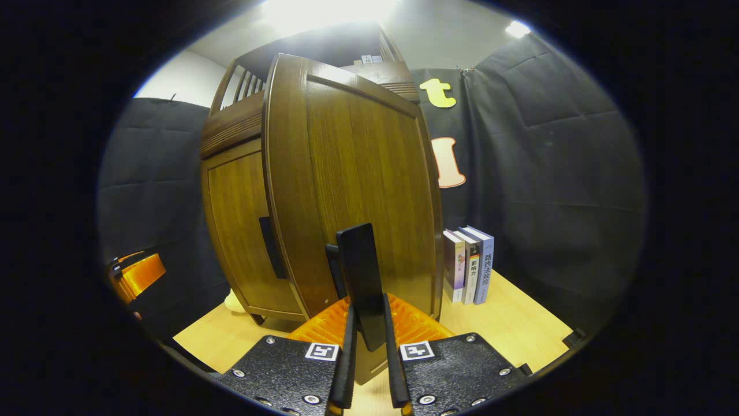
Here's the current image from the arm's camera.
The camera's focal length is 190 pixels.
Question: From where this photo was taken, how far away is point <507, 254>? (in m) Tell me briefly.
Answer: Somewhere near 0.688m.

Question: How far back from the lens is point <482, 288>? (in m) Tell me briefly.
Answer: Roughly 0.283m.

Question: Give me the range from the camera to point <258, 137>. (in m) Tell me briefly.
Answer: 0.291m, roughly.

